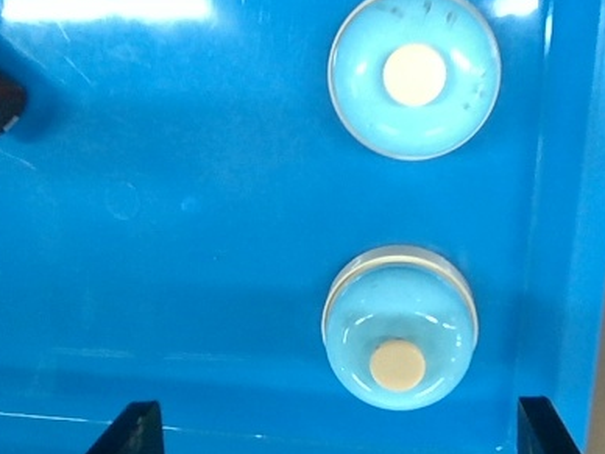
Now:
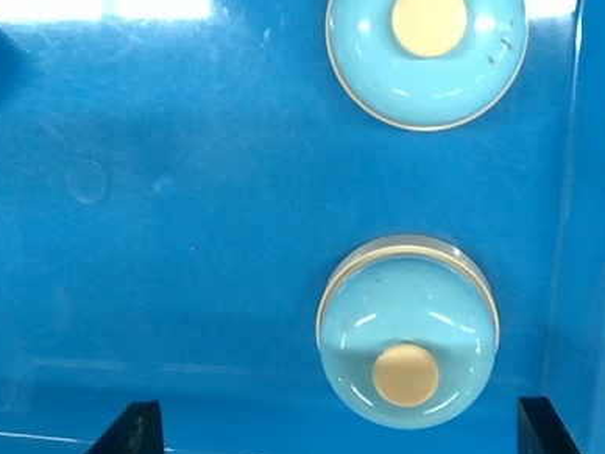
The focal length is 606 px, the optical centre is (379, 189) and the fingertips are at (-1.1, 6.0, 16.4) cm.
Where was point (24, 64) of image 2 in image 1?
[67, 101]
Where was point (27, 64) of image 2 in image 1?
[70, 101]
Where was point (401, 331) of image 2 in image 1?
[394, 329]
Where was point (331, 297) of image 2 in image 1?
[335, 299]
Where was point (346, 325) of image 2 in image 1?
[348, 323]
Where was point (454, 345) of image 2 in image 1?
[438, 340]
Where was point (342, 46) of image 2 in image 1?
[342, 91]
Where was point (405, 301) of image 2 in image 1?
[397, 303]
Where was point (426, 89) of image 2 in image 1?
[412, 129]
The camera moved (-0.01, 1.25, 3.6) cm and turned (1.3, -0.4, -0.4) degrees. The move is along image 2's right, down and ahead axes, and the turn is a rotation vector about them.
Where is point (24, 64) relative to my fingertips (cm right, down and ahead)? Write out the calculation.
Match in image 1: (67, 101)
Lens distortion: small
With the camera's turn undone = (67, 101) rotated by (-1.3, 0.4, 0.4) degrees = (74, 113)
Parallax in x = 74 - 24 = 50 px
Pixels from centre = 74 - 379 = -305 px
Depth = (focal length · move right - pixels from centre · move ahead) / parallax = (606 · (-0.01) - (-305) · 3.6) / 50 = (-6.06 - (-1098)) / 50 = 1091.94 / 50 = 21.8 cm
Right of the camera ≈ -12.9 cm
Down from the camera ≈ -4.6 cm
From the fingertips = (right, down, depth) - fingertips = (-12.9, -4.6, 21.8) - (-1.1, 6.0, 16.4) = (-11.8, -10.6, 5.4) cm
Is that point where the fingertips would close? no
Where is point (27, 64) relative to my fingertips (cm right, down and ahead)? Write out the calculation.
Match in image 1: (70, 101)
Lens distortion: small
With the camera's turn undone = (70, 101) rotated by (-1.3, 0.4, 0.4) degrees = (77, 113)
Parallax in x = 77 - 27 = 50 px
Pixels from centre = 77 - 379 = -302 px
Depth = (focal length · move right - pixels from centre · move ahead) / parallax = (606 · (-0.01) - (-302) · 3.6) / 50 = (-6.06 - (-1087.2)) / 50 = 1081.14 / 50 = 21.6 cm
Right of the camera ≈ -12.7 cm
Down from the camera ≈ -4.5 cm
From the fingertips = (right, down, depth) - fingertips = (-12.7, -4.5, 21.6) - (-1.1, 6.0, 16.4) = (-11.6, -10.5, 5.2) cm
Is that point where the fingertips would close? no
